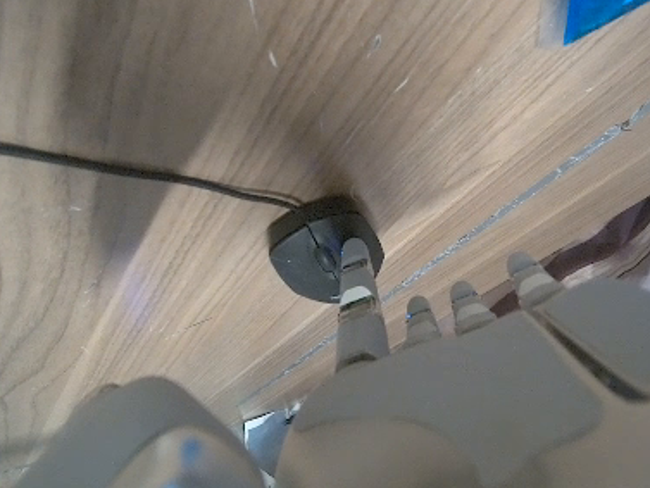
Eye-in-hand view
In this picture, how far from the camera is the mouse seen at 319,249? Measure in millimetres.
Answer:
201
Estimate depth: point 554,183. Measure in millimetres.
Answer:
285
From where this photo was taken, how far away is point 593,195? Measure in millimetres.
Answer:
345
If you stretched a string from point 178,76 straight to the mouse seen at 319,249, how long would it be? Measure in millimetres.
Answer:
101
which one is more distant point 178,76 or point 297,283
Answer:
point 297,283
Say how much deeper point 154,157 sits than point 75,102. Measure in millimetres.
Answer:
26
